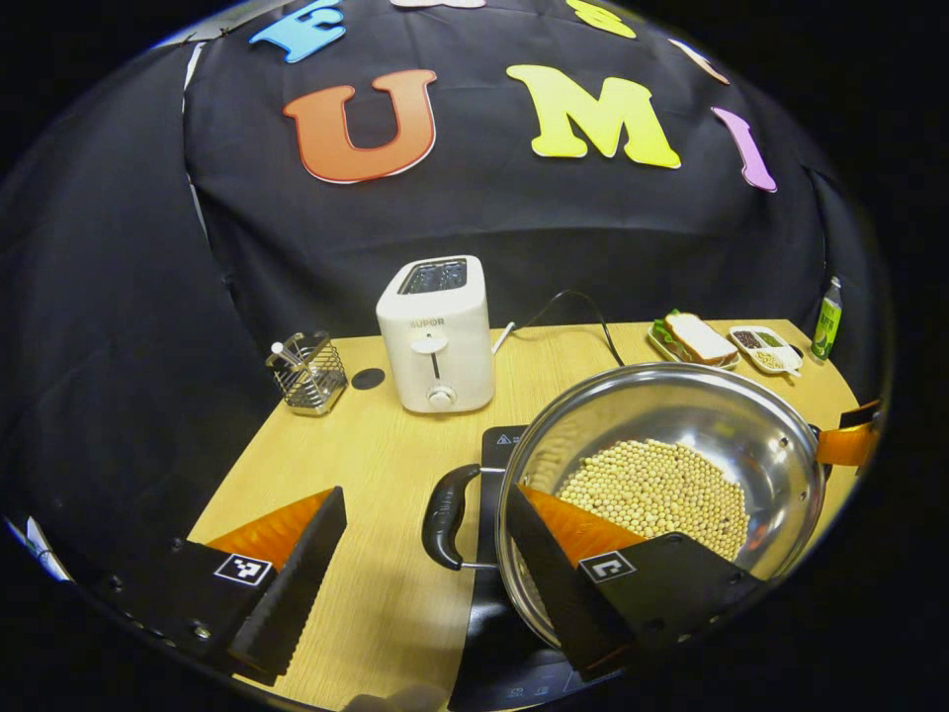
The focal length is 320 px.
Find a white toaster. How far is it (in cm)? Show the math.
Pixel: (431, 305)
Opposite edges: (384, 341), (489, 330)
Size in the image = sqrt((489 - 384)**2 + (341 - 330)**2) = 106 px
Physical size ~ 10.8 cm
Distance = focal length * physical size / size in the image = 320 * 10.8 / 106 = 32.6 cm
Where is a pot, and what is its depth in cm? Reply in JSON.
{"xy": [691, 403], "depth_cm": 19.7}
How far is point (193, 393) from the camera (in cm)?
50.7
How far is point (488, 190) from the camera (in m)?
0.470
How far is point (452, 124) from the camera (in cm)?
40.0
